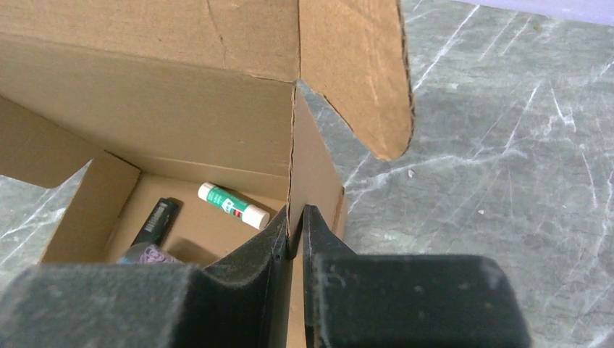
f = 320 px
To align with the gripper, the glue stick near [252, 215] must be shifted in the image frame to the right.
To reach the box near [150, 92], the glue stick near [252, 215] would have to move horizontally in the image, toward the left.
the glue stick near [252, 215] is the destination; in depth from the camera, the box near [150, 92] goes farther
Toward the box near [150, 92], the glue stick near [252, 215] must move in the image in this vertical direction: up.
